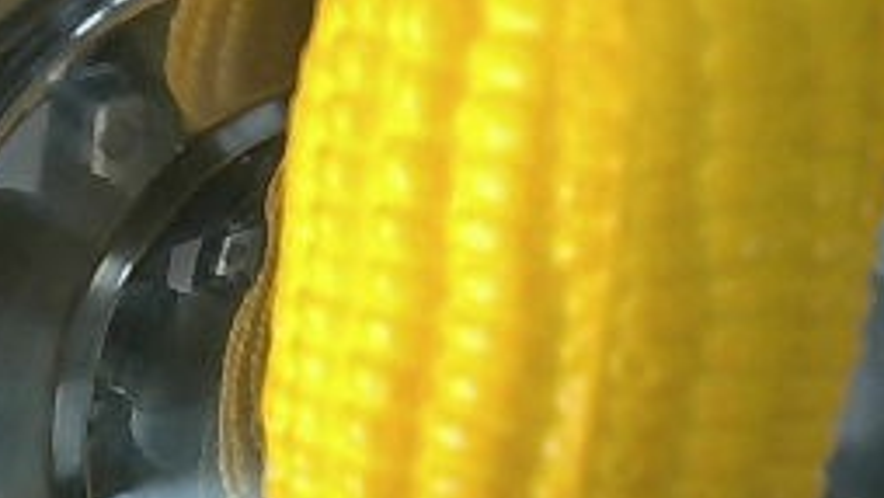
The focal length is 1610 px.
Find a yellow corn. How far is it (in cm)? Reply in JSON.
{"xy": [575, 322], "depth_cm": 12.5}
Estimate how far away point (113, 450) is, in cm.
27.9
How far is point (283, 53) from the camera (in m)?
0.25
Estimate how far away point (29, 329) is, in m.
0.26
